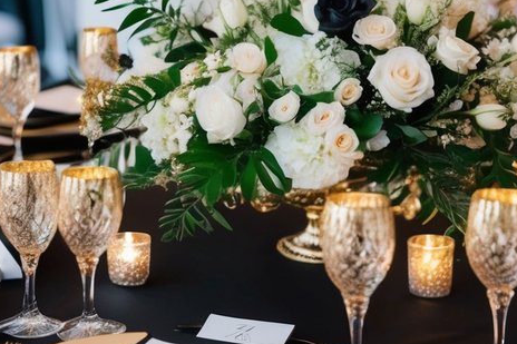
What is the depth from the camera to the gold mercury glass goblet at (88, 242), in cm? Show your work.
Edges: (89, 165), (91, 337)
True span across the line of sight: about 19.9 cm
Span in pixels = sqrt((91 - 89)^2 + (337 - 165)^2) = 172 px
Focal length: about 1500 px
Distance from the camera = focal length * true span / span in pixels = 1500 * 19.9 / 172 = 173.5 cm
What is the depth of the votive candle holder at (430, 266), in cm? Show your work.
Edges: (430, 233), (430, 299)
True span across the line of sight: about 8.6 cm
Span in pixels = 299 - 233 = 66 px
Distance from the camera = focal length * true span / span in pixels = 1500 * 8.6 / 66 = 195.5 cm
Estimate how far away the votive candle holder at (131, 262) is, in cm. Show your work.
Edges: (128, 231), (128, 287)
True span across the line of sight: about 7.5 cm
Span in pixels = 287 - 231 = 56 px
Distance from the camera = focal length * true span / span in pixels = 1500 * 7.5 / 56 = 200.9 cm
